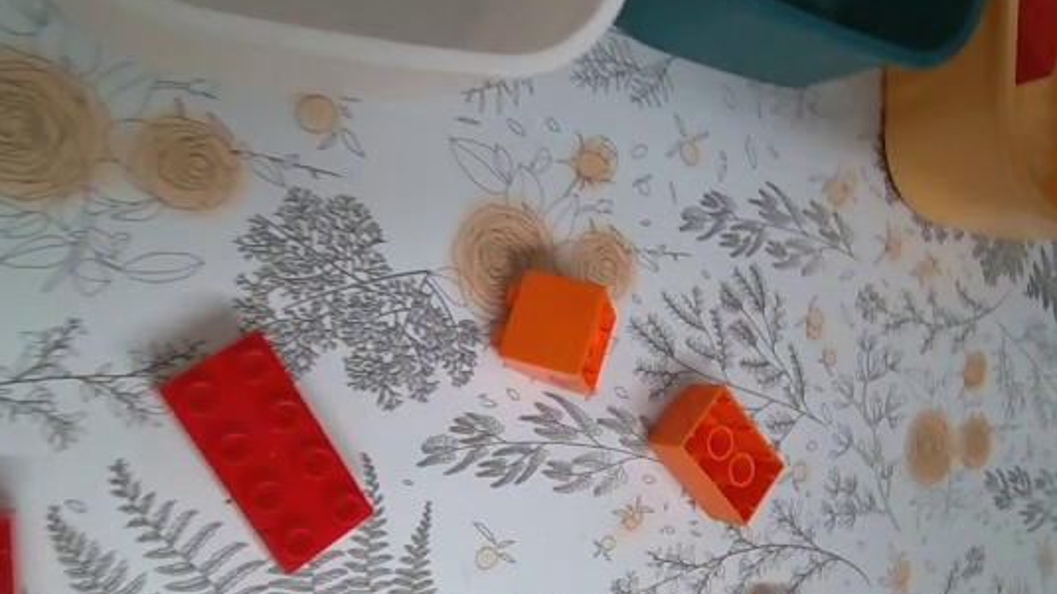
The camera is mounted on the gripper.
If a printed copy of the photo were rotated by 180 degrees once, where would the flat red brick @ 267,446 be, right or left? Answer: Right.
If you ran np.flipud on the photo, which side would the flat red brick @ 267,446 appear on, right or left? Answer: Left.
